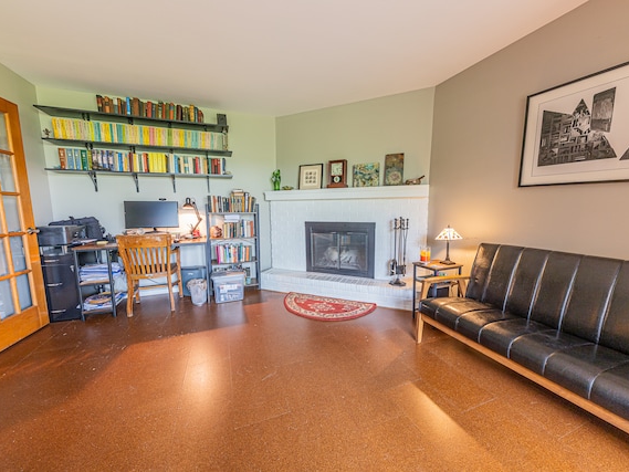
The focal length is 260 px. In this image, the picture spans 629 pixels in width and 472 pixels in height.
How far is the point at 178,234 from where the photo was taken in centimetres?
339

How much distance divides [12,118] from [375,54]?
10.7 ft

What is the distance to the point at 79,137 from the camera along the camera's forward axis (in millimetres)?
2874

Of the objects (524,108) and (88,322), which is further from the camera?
(88,322)

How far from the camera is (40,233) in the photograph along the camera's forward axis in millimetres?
2517

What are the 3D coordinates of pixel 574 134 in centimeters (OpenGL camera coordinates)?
(182, 71, -183)

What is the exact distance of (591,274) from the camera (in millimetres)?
1613

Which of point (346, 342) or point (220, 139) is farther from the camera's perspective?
point (220, 139)

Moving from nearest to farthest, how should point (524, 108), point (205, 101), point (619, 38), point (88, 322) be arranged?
1. point (619, 38)
2. point (524, 108)
3. point (88, 322)
4. point (205, 101)

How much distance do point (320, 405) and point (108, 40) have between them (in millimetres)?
3060

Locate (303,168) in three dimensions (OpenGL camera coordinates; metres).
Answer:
(-0.15, 0.96, -3.72)

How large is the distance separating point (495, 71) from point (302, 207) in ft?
8.17

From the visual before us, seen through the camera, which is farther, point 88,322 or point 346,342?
point 88,322

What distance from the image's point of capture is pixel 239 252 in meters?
3.57

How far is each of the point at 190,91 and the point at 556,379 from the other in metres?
3.91

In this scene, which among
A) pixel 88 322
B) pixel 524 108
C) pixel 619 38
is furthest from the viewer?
pixel 88 322

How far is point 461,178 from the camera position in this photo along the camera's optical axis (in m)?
2.67

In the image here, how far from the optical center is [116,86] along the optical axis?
2.83 metres

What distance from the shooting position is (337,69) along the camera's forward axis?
8.37 feet

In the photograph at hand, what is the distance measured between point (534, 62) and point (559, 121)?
54cm

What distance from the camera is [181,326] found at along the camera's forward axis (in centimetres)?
258

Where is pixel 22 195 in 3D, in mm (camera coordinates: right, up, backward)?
(-2667, 376, -2404)

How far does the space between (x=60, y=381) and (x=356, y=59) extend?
134 inches
